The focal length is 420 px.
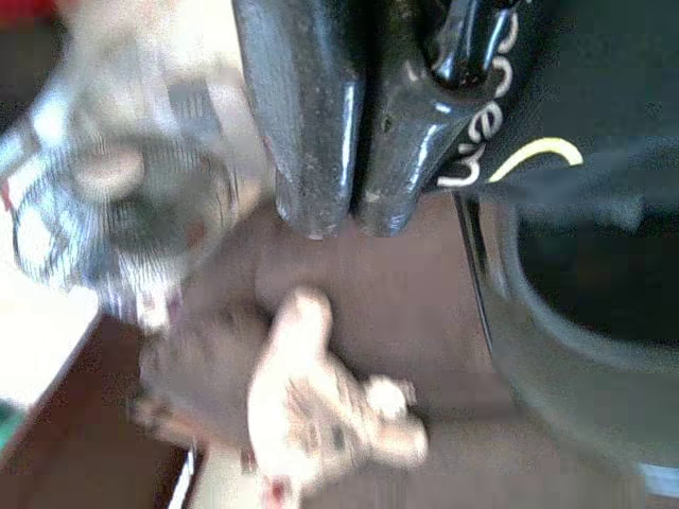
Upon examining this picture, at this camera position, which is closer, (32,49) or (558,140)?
(558,140)

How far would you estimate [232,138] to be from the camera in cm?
84.8

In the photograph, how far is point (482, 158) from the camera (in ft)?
0.267

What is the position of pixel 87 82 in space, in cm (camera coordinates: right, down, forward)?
(-51.7, -36.6, 87.2)

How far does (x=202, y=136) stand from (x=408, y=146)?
0.884 meters

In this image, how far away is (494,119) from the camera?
80 millimetres

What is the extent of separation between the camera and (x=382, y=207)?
0.079 m

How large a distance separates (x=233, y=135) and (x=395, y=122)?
84.4 centimetres

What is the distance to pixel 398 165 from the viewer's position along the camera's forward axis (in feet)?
0.220

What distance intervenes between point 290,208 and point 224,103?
0.820 meters

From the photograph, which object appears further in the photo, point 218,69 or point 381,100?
point 218,69

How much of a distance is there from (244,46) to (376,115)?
23 mm

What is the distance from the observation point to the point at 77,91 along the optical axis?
2.899 feet

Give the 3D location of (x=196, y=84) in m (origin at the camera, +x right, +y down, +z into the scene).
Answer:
(-0.273, -0.340, 0.820)

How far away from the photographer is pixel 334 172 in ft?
0.221

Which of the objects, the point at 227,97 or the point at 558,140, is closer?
the point at 558,140

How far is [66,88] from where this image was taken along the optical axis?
2.895 ft
